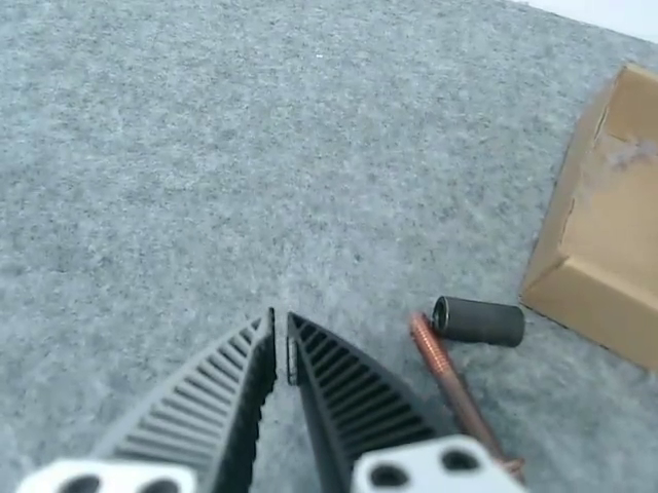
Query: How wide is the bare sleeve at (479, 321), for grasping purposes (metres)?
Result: 0.017 metres
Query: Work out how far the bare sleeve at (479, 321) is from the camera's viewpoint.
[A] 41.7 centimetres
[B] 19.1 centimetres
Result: B
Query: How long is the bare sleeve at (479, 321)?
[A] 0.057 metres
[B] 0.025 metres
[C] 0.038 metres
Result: C
